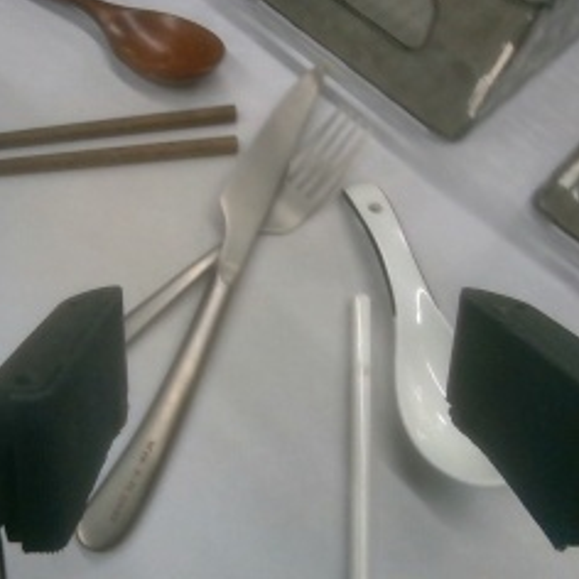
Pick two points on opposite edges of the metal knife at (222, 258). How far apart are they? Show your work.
Physical size ≈ 21.5 cm
Endpoints: (97, 549), (302, 76)
Size in the image = sqrt((302 - 97)^2 + (549 - 76)^2) = 516 px
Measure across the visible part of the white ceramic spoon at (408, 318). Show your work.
Physical size ≈ 12.7 cm
Endpoints: (364, 184), (463, 482)
Size in the image = sqrt((463 - 364)^2 + (482 - 184)^2) = 314 px
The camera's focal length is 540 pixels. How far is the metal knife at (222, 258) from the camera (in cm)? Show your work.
Distance from the camera = focal length * physical size / size in the image = 540 * 21.5 / 516 = 22.5 cm
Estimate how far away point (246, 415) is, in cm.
19.9
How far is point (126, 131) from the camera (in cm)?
24.9
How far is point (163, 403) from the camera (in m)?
0.197
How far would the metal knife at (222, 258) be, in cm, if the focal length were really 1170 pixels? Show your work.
Distance from the camera = focal length * physical size / size in the image = 1170 * 21.5 / 516 = 48.8 cm
